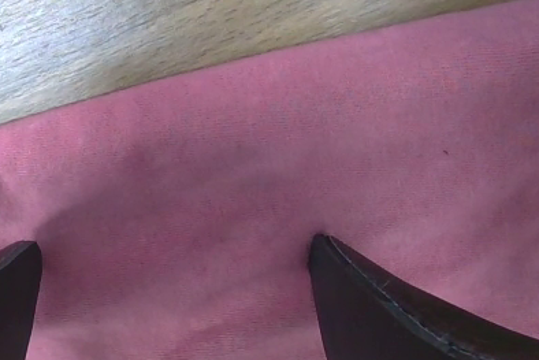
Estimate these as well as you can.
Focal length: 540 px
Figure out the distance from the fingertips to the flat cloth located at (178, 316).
The flat cloth located at (178, 316) sits 2.0 centimetres from the gripper's fingertips.
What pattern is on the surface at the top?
Wood grain
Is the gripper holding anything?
No, the gripper's jaws are open and nothing is held between them.
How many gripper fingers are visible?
Two gripper fingers are visible.
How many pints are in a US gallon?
There are eight pints in a US gallon.
